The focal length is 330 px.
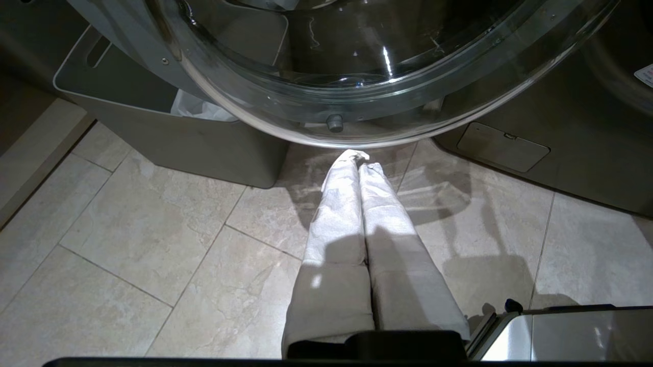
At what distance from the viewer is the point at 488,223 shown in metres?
0.74

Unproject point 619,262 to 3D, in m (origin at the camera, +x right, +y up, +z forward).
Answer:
(0.626, -0.164, 0.702)

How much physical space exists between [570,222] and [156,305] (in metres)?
0.94

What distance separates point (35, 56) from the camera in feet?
2.44

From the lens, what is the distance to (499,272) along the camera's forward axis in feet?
2.31

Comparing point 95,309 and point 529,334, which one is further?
point 95,309

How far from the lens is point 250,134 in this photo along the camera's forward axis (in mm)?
600

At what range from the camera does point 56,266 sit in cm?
77.6

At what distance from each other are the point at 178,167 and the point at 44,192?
375mm

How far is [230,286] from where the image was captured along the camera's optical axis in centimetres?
72.3

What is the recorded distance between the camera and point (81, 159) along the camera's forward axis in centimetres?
88.7

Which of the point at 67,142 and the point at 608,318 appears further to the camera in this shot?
the point at 67,142

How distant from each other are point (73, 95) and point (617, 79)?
35.11 inches

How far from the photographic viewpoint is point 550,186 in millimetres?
775

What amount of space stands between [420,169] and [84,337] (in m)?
0.84

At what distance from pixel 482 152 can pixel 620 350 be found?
0.44 meters

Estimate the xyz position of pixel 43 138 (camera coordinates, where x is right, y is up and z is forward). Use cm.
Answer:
(-76.8, 13.0, 88.9)

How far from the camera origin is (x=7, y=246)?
2.651 ft

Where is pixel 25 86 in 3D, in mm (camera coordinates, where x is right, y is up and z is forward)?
(-861, 286, 939)

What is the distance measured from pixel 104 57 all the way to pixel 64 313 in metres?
0.57
